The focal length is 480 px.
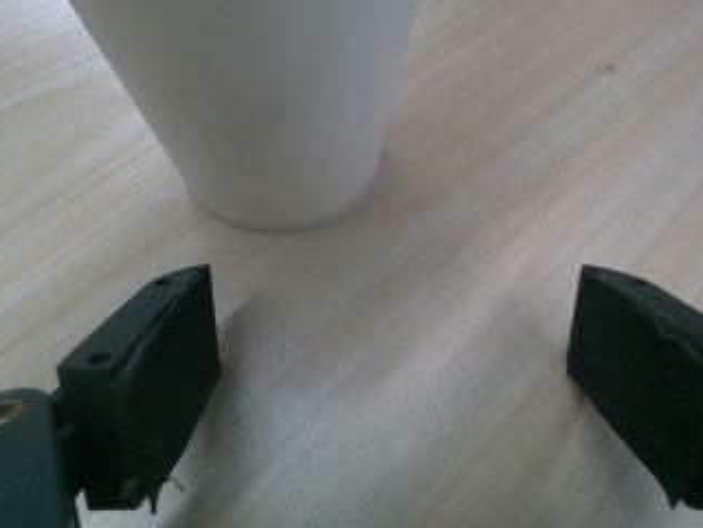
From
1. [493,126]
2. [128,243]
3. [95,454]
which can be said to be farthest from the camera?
[493,126]

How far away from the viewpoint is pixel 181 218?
123 millimetres

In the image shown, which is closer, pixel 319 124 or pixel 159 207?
pixel 319 124

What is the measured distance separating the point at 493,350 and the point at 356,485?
4.1 centimetres

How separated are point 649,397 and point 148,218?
114 mm

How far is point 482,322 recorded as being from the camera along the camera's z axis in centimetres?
11.1

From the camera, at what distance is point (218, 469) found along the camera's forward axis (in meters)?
0.094

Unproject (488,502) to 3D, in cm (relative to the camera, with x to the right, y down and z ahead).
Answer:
(2.7, 4.6, 9.3)

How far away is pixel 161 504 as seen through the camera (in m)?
0.091

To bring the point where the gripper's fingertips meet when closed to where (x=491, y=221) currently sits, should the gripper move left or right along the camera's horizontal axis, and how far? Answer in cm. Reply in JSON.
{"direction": "right", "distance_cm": 2.8}

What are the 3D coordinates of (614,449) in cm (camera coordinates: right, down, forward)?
(5.4, 3.8, 9.8)

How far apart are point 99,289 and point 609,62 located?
0.167 m

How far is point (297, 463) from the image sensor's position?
0.095 m

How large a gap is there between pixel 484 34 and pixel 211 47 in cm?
12.3

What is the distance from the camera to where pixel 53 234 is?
0.119 m

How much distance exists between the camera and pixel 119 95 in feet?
0.470

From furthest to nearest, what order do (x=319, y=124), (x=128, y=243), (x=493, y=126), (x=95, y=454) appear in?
1. (x=493, y=126)
2. (x=128, y=243)
3. (x=319, y=124)
4. (x=95, y=454)

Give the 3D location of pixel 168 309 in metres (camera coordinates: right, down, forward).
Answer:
(-0.029, 0.007, 0.074)

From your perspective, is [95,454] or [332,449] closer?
[95,454]

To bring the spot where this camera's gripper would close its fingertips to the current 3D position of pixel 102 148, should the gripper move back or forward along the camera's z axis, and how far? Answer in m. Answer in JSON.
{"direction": "forward", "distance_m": 0.020}

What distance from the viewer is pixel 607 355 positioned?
8.1 centimetres

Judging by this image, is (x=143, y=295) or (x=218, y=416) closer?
(x=143, y=295)

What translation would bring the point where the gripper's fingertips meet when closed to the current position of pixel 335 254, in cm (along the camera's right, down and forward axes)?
(-1.3, -1.0, 0.5)

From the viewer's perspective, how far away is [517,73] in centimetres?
15.2

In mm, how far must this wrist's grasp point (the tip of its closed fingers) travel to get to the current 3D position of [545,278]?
39

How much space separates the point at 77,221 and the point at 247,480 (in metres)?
0.078

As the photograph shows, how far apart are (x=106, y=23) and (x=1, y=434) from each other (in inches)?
2.29
